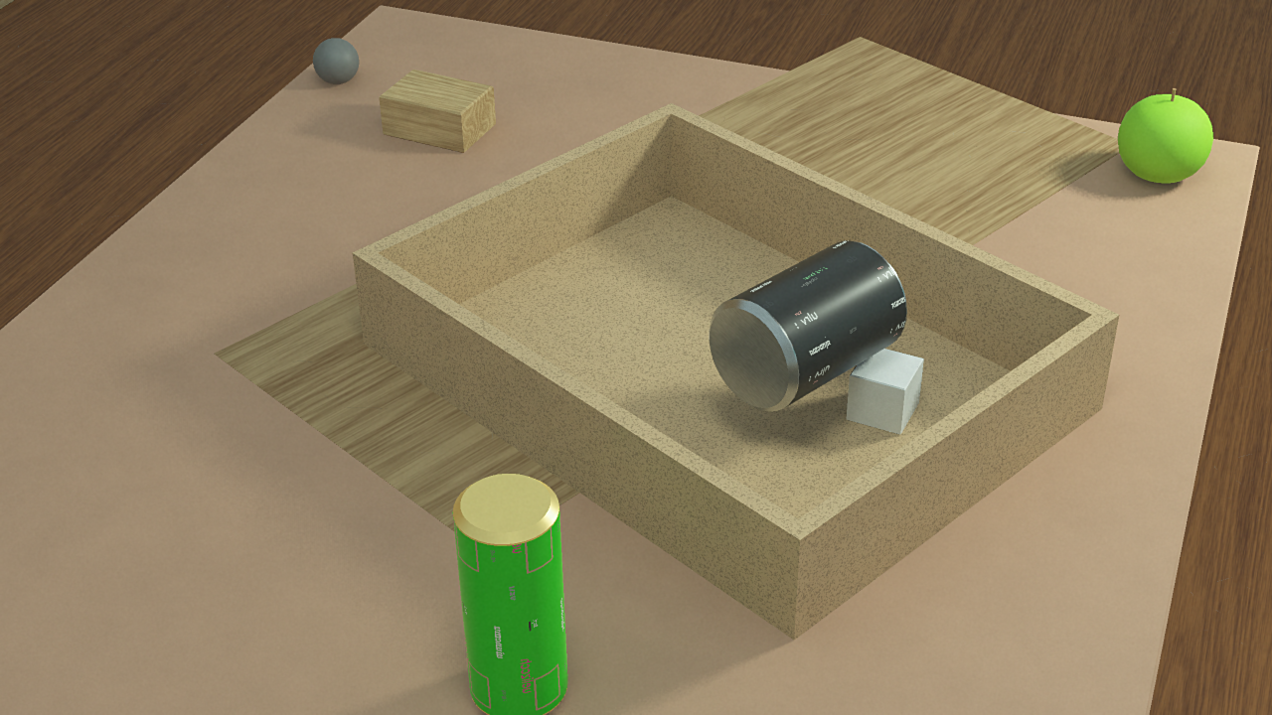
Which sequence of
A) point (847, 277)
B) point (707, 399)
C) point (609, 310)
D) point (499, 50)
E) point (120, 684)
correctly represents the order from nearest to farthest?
1. point (120, 684)
2. point (847, 277)
3. point (707, 399)
4. point (609, 310)
5. point (499, 50)

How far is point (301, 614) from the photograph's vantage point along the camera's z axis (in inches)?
39.21

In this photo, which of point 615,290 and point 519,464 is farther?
point 615,290

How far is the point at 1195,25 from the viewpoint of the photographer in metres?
3.244

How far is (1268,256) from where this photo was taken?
2.604 m

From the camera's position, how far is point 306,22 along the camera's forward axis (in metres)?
3.298

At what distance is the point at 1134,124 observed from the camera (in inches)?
53.00

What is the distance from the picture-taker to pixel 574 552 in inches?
40.76

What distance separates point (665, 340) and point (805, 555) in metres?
0.297

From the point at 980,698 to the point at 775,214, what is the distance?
0.454 metres

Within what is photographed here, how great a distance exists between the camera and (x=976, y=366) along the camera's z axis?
46.26 inches

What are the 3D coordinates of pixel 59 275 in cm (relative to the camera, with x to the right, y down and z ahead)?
(-86.0, -12.2, 260.0)

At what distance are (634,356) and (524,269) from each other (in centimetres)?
13.4

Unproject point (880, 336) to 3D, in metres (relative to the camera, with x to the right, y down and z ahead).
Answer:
(0.152, -0.013, 1.083)

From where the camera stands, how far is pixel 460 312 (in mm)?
1107

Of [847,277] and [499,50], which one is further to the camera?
[499,50]

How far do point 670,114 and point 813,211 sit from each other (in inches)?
5.75
